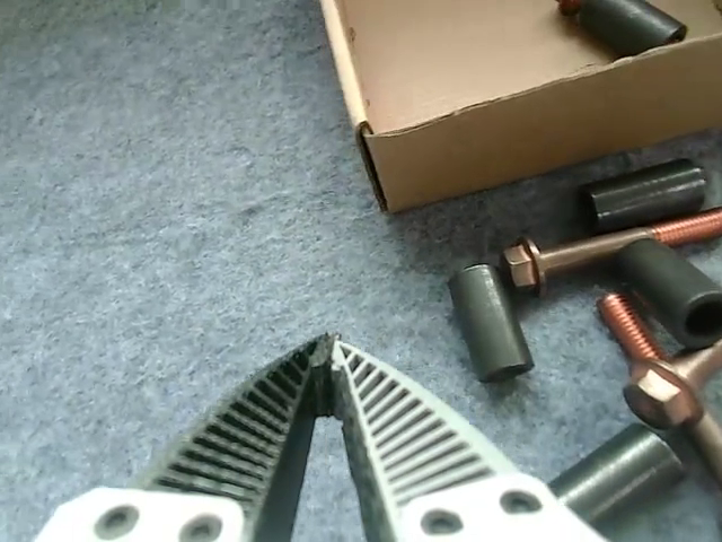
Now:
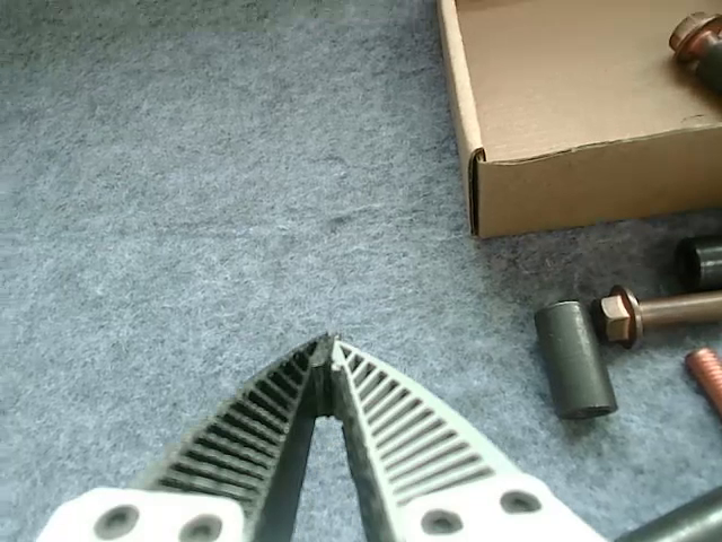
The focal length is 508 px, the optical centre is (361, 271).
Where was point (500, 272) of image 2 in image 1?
[413, 244]
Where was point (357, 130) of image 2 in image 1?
[259, 117]
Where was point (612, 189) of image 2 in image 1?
[506, 148]
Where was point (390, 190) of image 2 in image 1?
[298, 174]
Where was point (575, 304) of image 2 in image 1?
[485, 267]
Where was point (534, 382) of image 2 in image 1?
[455, 349]
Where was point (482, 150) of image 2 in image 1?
[366, 124]
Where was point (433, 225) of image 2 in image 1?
[344, 205]
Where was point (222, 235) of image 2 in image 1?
[132, 241]
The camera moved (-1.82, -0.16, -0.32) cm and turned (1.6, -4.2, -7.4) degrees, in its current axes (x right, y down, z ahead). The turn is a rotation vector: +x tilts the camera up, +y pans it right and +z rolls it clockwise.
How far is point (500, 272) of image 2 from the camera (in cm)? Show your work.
In image 1: (413, 244)
Lens distortion: small
With the camera's turn undone = (413, 244) rotated by (-1.6, 4.2, 7.4) degrees = (453, 267)
Shift in x = 453 - 500 = -47 px
Pixels from centre = 453 - 361 = 92 px
Depth = (focal length × move right - pixels from centre × move ahead) / shift = (508 × (-1.82) - 92 × (-0.32)) / (-47) = (-924.56 - (-29.44)) / (-47) = -895.12 / (-47) = 19.0 cm
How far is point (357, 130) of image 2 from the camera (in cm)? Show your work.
In image 1: (259, 117)
Lens distortion: small
With the camera's turn undone = (259, 117) rotated by (-1.6, 4.2, 7.4) degrees = (317, 125)
Shift in x = 317 - 357 = -40 px
Pixels from centre = 317 - 361 = -44 px
Depth = (focal length × move right - pixels from centre × move ahead) / shift = (508 × (-1.82) - (-44) × (-0.32)) / (-40) = (-924.56 - 14.08) / (-40) = -938.64 / (-40) = 23.5 cm
